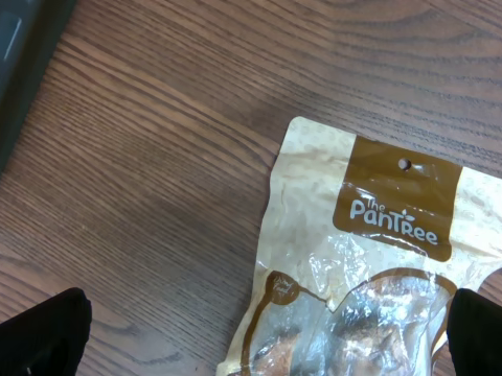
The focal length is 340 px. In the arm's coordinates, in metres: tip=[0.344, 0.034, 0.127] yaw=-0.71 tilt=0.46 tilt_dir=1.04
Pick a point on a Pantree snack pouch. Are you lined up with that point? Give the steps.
Pantree snack pouch: pixel (391, 229)
Going straight down, the gripper lands at: (278, 241)
Error right in the image ≈ 0.067 m
Error up in the image ≈ 0.011 m
Image right, in the arm's axes = (cos(yaw), sin(yaw)) = (cos(-0.71), sin(-0.71)) = (0.758, -0.652)
Image up, in the arm's axes = (-sin(yaw), cos(yaw)) = (0.652, 0.758)
Move = error right × image right + error up × image up = 0.067 × (0.758, -0.652) + 0.011 × (0.652, 0.758) = (0.058, -0.035) m
New position = tip + move = (0.344, 0.034) + (0.058, -0.035) = (0.402, -0.001) m
Distance to move = √(0.058² + (-0.035)²) = 0.068 m
Lined up (within 0.02 m)? 0.068 ≥ 0.02, so no
